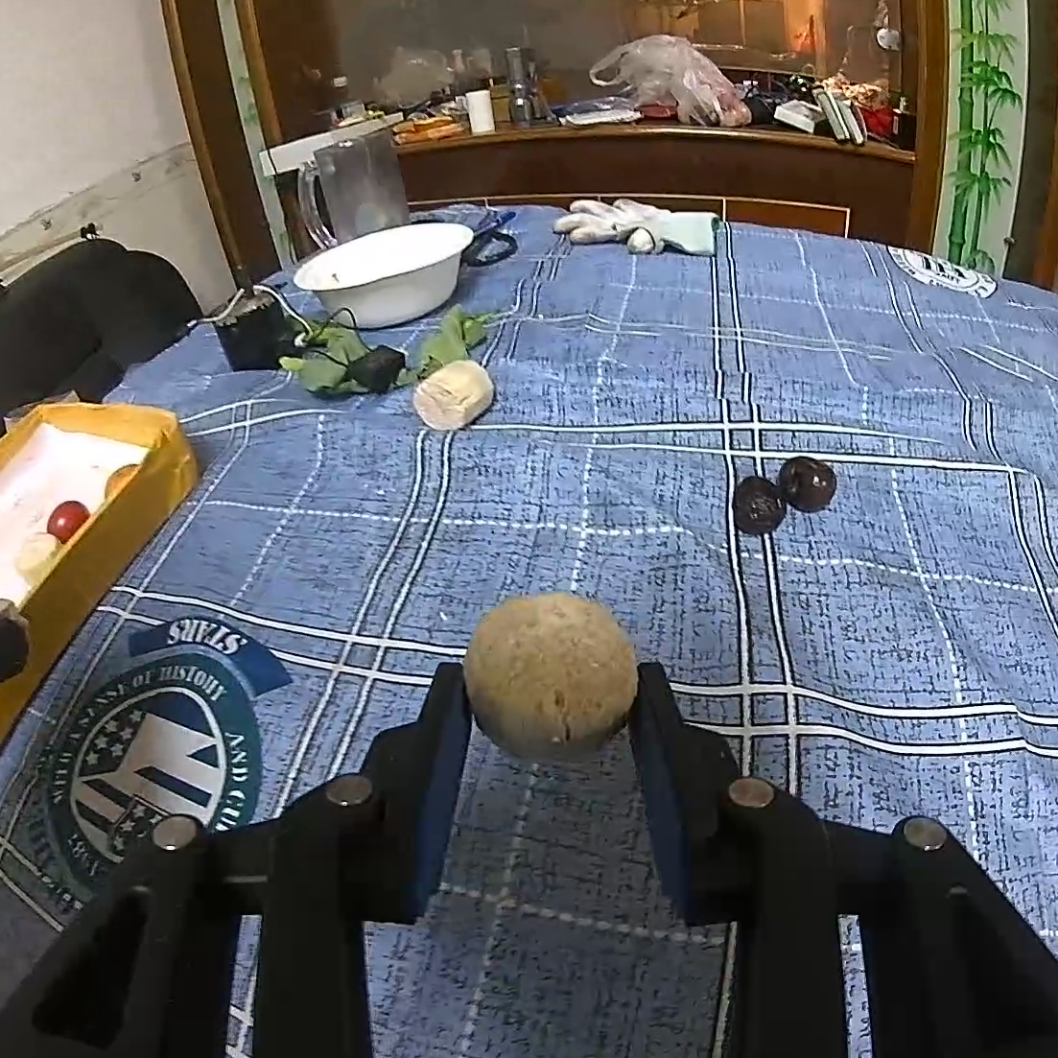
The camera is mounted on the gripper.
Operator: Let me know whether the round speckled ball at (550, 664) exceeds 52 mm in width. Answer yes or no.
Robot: No.
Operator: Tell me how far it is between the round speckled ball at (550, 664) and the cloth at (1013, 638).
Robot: 212 mm.
